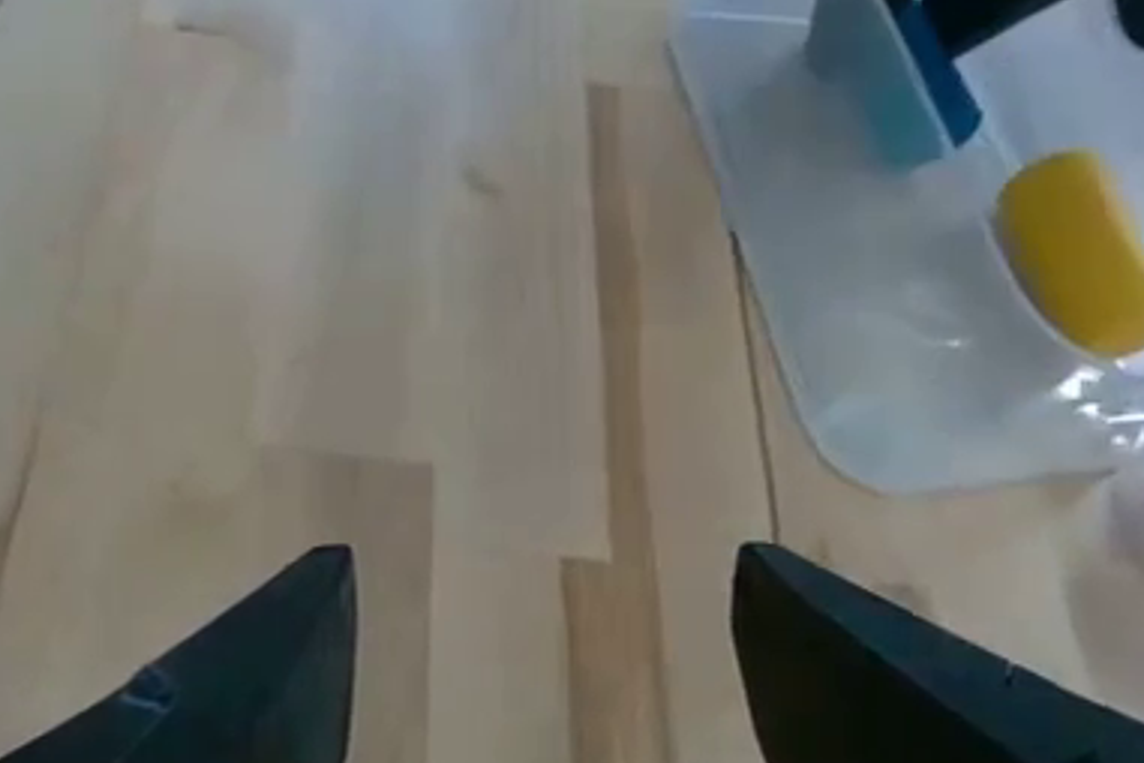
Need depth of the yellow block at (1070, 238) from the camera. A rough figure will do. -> 11 inches
